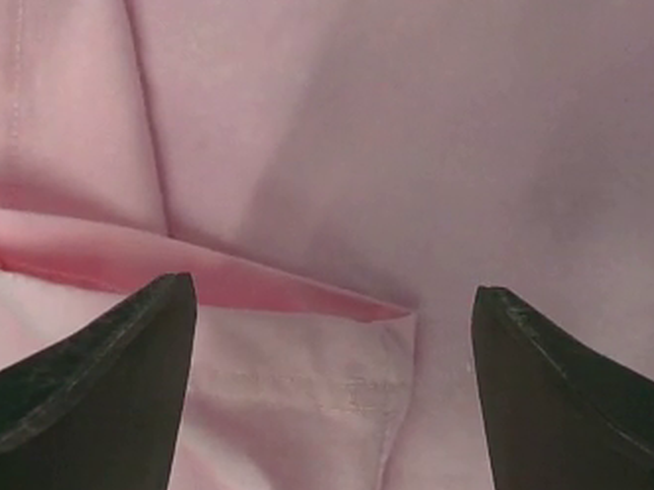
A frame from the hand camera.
Taking depth into account, what's the distance between the surface at (593, 262) and the surface at (408, 363)?
=> About 4.7 cm apart.
At what distance from the camera does the surface at (521, 370) appear?
=> Its depth is about 10.9 cm.
depth of the surface at (107, 67)
=> Depth: 17.9 cm.
farther from camera: the surface at (408, 363) or the surface at (495, 357)?
=> The surface at (408, 363) is further away.
Is distance camera to the surface at (593, 262) smaller than 11 cm?
=> no
